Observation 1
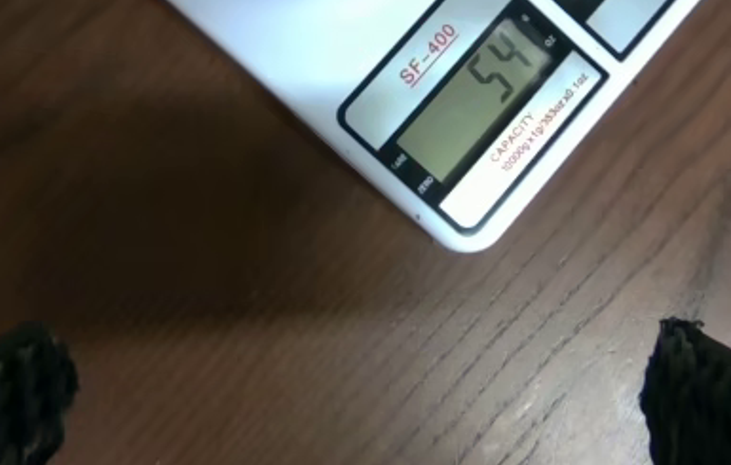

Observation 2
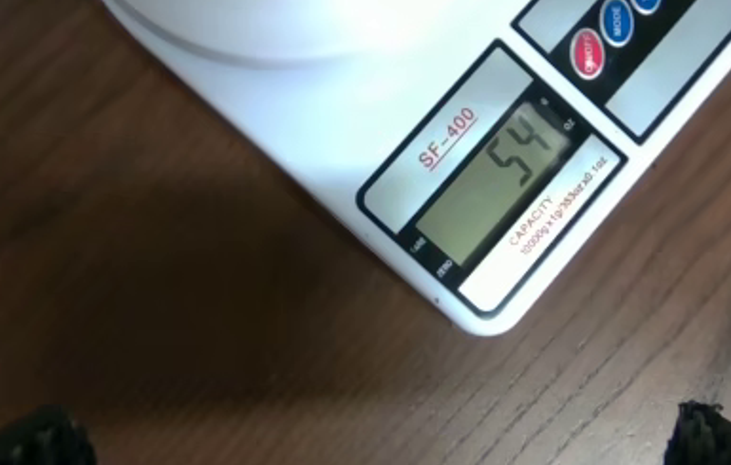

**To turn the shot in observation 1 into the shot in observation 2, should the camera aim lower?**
no

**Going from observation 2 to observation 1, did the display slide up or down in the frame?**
up

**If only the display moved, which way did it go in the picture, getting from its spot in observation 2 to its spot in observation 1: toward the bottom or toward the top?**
toward the top

